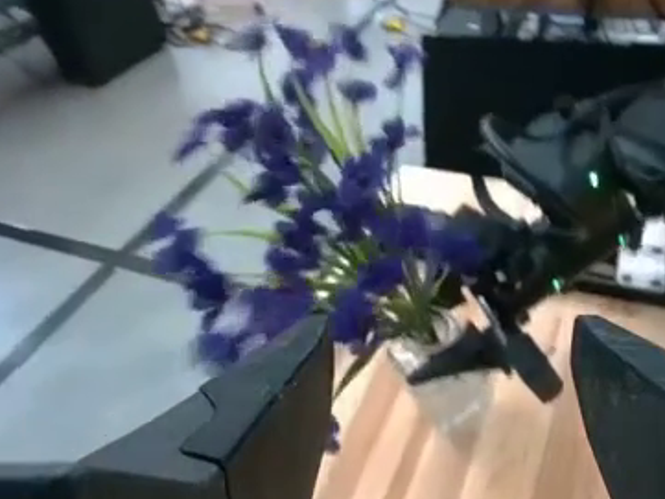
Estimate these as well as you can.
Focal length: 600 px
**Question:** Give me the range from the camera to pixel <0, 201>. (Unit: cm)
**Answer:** 268.4

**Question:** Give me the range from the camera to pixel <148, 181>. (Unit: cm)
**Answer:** 265.0

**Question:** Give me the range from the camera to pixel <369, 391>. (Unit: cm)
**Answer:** 59.6

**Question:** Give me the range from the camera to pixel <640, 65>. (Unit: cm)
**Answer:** 138.5

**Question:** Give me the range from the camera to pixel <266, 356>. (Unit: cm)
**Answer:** 8.5

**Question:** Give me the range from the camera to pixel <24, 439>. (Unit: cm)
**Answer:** 172.0

